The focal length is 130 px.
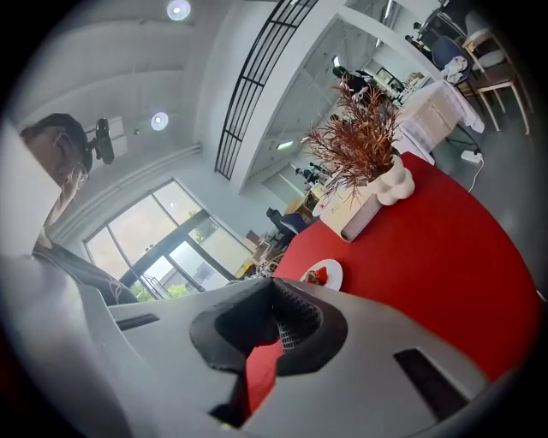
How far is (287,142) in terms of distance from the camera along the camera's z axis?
14.213 feet

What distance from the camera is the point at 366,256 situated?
22.7cm

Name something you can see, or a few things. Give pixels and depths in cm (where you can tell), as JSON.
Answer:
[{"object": "vase", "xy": [396, 183]}, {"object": "plate", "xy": [330, 271], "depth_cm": 27.9}, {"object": "book", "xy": [360, 217], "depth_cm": 28.8}]

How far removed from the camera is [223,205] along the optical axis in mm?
3772

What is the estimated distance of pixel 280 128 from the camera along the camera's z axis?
3333 mm

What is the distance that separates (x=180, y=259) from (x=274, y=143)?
4.34 m

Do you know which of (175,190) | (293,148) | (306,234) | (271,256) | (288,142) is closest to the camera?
(306,234)

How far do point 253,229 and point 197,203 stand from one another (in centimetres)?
195.0

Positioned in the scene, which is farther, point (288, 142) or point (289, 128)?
point (288, 142)

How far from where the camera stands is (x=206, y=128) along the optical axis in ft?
10.94

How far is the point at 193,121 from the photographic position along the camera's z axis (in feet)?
10.51

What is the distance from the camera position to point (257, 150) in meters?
3.18

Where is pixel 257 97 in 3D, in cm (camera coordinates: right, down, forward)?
(-39.9, -274.1, 235.3)

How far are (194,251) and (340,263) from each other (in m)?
3.71

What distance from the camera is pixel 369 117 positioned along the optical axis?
0.565 feet

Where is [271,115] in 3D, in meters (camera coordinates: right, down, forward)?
(-0.059, -2.192, 2.401)

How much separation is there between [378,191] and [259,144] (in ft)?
10.93

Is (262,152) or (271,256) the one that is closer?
(271,256)
